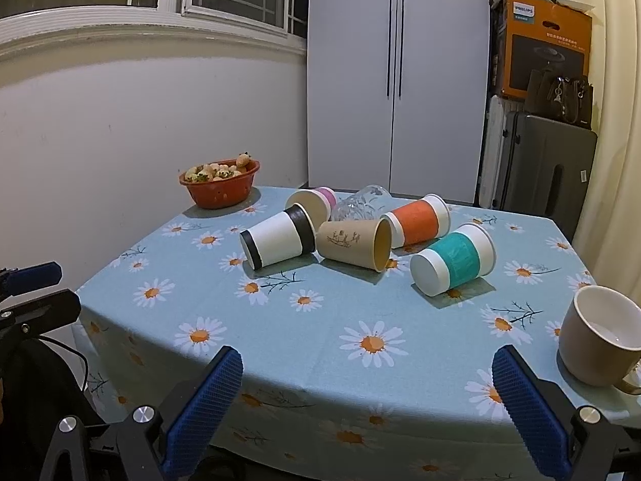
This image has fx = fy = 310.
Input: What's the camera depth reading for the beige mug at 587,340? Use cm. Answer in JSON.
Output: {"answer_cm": 21.9}
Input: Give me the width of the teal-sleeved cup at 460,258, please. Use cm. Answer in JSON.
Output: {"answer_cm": 5.9}
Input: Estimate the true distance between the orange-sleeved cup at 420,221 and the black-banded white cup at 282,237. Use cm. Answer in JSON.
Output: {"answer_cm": 19.8}
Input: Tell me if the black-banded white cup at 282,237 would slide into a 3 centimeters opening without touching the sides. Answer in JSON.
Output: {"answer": false}
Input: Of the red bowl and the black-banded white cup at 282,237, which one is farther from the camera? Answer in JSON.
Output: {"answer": "red bowl"}
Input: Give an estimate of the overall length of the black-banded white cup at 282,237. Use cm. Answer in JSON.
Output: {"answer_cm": 9.7}
